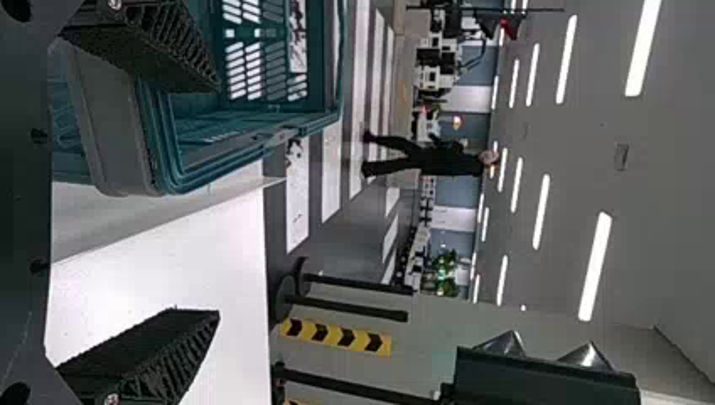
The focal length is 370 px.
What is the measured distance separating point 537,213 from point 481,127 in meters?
6.352

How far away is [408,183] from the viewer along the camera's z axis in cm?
673.0

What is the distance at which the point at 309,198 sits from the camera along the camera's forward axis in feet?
9.631

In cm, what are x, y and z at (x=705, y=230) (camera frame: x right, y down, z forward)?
(223.5, 19.0, 233.0)

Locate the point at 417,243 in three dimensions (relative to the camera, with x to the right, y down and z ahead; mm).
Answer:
(1833, 1323, 11253)

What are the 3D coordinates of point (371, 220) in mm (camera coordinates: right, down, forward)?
(220, 302, 5702)

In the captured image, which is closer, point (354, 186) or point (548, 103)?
point (354, 186)

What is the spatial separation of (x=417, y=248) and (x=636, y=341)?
825.5cm

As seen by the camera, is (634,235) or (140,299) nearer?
(140,299)

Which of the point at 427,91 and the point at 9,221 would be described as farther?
the point at 427,91

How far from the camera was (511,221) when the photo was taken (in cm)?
819.4

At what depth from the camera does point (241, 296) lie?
0.570 m

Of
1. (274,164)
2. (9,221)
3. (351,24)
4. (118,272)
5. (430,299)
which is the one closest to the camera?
(9,221)

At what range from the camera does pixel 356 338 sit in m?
2.457

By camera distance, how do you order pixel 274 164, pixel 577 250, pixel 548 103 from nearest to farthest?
pixel 274 164 < pixel 577 250 < pixel 548 103

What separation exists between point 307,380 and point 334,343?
809 mm

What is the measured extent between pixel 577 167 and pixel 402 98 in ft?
11.038

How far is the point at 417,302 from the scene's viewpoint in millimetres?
2977

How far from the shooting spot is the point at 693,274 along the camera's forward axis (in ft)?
7.831

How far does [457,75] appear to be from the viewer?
9660mm

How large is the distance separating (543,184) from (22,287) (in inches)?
262.94

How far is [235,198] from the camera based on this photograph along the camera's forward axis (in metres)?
0.528

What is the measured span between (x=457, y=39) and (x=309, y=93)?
33.559ft
